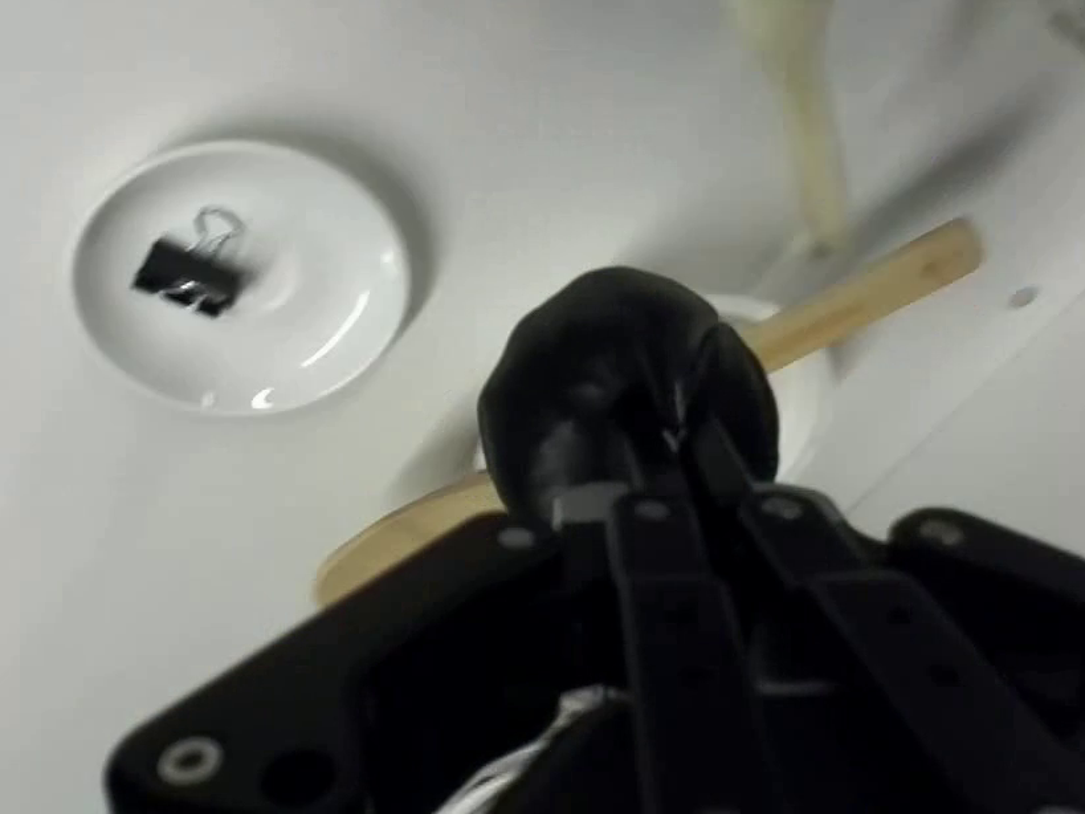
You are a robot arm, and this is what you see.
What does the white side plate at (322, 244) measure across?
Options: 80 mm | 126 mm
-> 126 mm
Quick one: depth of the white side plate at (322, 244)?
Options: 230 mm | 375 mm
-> 375 mm
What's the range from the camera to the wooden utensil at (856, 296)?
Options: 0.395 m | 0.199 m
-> 0.395 m
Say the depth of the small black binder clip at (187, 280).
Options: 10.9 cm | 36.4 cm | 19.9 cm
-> 36.4 cm
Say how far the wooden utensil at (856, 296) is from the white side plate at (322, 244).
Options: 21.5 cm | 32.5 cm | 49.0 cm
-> 21.5 cm
